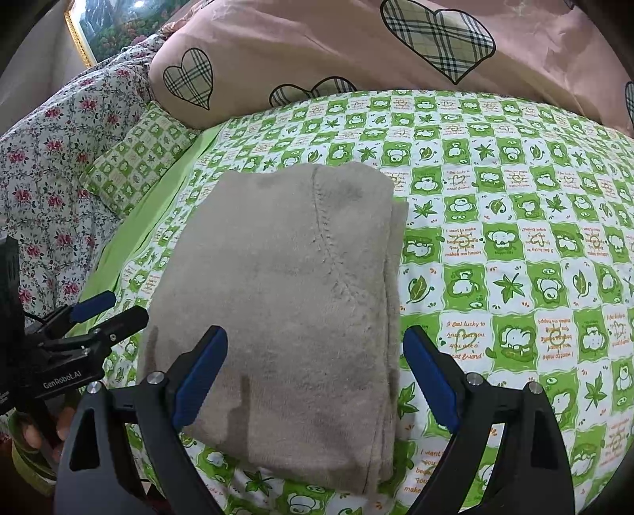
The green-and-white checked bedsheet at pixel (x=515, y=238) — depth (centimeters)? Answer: 15.9
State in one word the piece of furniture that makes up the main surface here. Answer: Bed
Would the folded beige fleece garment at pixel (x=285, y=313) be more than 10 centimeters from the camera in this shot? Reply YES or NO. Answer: YES
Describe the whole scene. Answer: A folded greyish-beige piece of fabric lies on a bed covered with a green and white checked sheet patterned with cartoon animals and leaves. Black gripper arms with blue pads reach in from the bottom, and another gripper is visible on the left near a person's hand. Behind them are a pink fabric with plaid hearts, a floral fabric and part of a framed picture.
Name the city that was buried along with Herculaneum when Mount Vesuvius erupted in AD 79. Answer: Pompeii was buried along with Herculaneum by the eruption.
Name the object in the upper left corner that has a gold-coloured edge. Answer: A framed picture
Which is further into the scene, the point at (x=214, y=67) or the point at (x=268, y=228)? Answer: point at (x=214, y=67)
